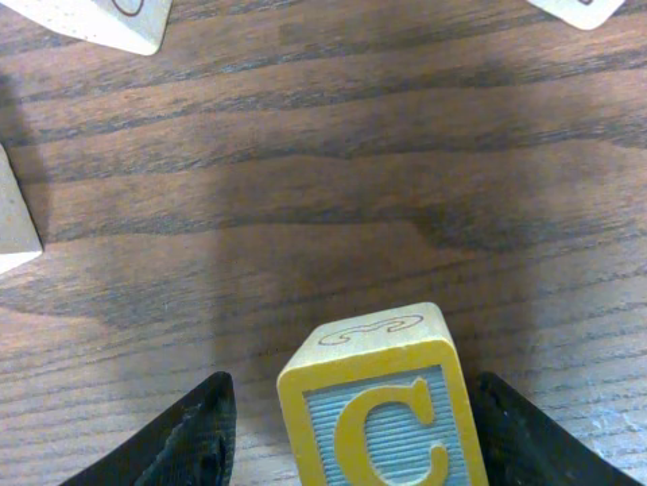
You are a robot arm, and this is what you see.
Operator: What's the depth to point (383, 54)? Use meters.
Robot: It's about 0.095 meters away.
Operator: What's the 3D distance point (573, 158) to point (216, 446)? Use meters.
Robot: Roughly 0.093 meters in a straight line.
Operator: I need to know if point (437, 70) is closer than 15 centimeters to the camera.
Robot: yes
